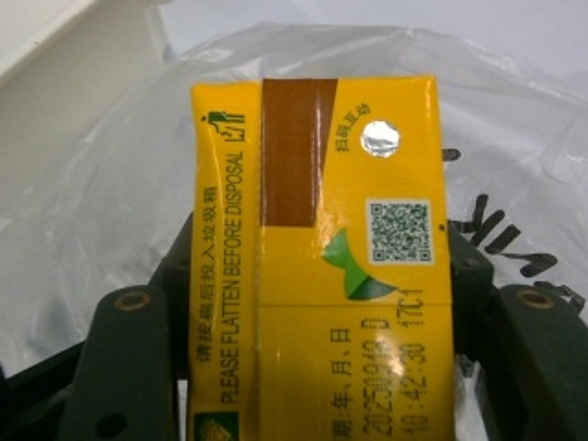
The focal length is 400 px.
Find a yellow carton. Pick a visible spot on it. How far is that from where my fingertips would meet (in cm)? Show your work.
Where the fingertips would meet: pixel (319, 243), depth ≈ 11.2 cm
Yellow carton: pixel (322, 348), depth ≈ 6.8 cm
Ahead = object depth - fingertip depth = 6.8 - 11.2 = -4.4 cm
Right of the fingertips ≈ -0.3 cm
Down from the fingertips ≈ 1.5 cm
Total distance = √(ahead² + right² + down²) = √((-4.4)² + (-0.3)² + 1.5²) = 4.7 cm
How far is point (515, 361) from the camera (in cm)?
6.3
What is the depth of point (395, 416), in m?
0.066
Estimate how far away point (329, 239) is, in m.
0.071
